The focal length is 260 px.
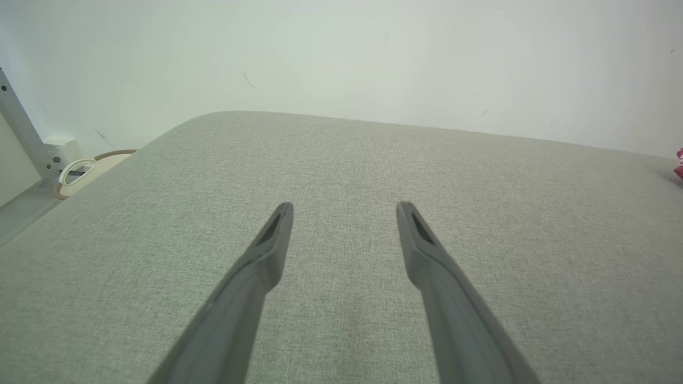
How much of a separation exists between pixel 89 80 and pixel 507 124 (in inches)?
41.31

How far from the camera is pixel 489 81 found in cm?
56.6

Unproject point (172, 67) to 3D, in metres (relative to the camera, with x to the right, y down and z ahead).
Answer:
(-0.388, -0.278, 0.600)

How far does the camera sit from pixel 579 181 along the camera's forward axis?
0.315 metres

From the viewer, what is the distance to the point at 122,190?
26.6 cm

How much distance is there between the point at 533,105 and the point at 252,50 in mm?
652

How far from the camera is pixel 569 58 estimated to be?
0.525 m

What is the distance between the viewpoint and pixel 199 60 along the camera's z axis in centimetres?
58.6

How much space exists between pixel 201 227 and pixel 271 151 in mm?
137

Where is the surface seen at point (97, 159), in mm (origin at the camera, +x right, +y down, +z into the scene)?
(-650, -70, 683)

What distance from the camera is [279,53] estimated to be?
0.564m

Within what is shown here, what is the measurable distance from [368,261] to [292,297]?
63mm

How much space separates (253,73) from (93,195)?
0.431 meters

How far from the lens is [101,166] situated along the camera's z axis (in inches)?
26.35

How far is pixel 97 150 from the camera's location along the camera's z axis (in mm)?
748

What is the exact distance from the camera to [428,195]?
0.265 m

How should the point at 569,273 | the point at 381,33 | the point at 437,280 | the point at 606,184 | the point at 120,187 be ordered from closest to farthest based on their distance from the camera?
the point at 437,280 → the point at 569,273 → the point at 120,187 → the point at 606,184 → the point at 381,33

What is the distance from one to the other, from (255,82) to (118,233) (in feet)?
1.578

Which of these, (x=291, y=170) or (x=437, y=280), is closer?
(x=437, y=280)

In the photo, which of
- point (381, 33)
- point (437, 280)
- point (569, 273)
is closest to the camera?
point (437, 280)

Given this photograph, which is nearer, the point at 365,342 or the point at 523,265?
the point at 365,342

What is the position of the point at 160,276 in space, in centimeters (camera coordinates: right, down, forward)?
(-12.9, 6.6, 18.7)

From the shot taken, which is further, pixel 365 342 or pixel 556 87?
pixel 556 87
